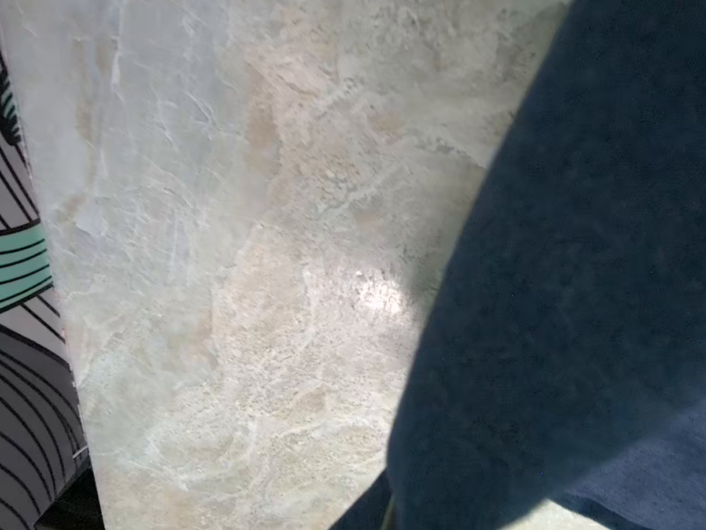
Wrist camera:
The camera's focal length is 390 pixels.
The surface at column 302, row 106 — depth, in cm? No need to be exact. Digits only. 15
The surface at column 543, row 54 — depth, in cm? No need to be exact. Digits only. 11
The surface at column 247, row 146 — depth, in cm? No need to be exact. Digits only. 16
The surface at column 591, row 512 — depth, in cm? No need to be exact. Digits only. 17
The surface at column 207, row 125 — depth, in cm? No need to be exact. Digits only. 16
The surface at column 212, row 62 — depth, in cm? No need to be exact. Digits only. 15
